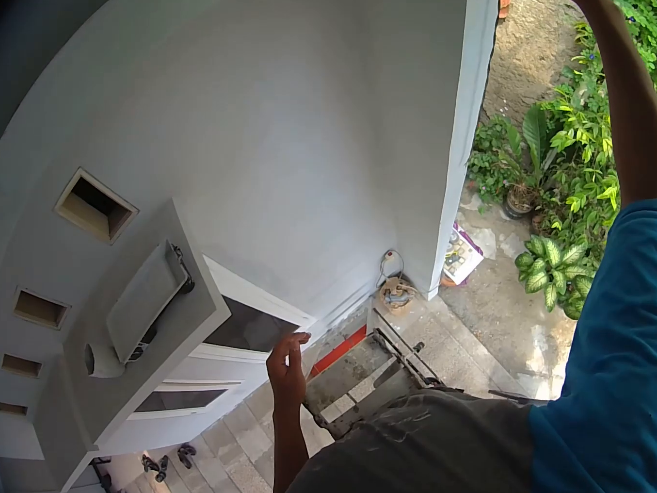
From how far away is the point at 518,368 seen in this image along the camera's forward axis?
206.4cm

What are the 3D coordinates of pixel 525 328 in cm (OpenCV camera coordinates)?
(177.5, 75.3, 221.6)

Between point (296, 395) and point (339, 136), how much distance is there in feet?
2.784

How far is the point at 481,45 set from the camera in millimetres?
492

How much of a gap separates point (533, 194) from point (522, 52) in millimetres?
1334

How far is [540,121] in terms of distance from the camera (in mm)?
1835

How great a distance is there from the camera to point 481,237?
2581mm

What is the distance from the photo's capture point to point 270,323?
2.779 meters

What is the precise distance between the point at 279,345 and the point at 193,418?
2.210 m

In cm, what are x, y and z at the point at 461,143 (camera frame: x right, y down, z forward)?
(38.1, -31.4, 78.4)

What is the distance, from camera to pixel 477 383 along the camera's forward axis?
2.087m

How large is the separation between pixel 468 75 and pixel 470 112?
14.1 cm

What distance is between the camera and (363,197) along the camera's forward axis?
140.5 centimetres

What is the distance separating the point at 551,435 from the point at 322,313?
2.241 m

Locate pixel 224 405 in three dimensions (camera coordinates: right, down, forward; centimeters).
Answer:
(-99.3, 135.5, 226.7)

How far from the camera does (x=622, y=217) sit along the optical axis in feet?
0.661

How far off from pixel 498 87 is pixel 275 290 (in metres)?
2.609

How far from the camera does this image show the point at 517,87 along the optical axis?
2028mm

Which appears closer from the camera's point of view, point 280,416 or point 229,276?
point 280,416
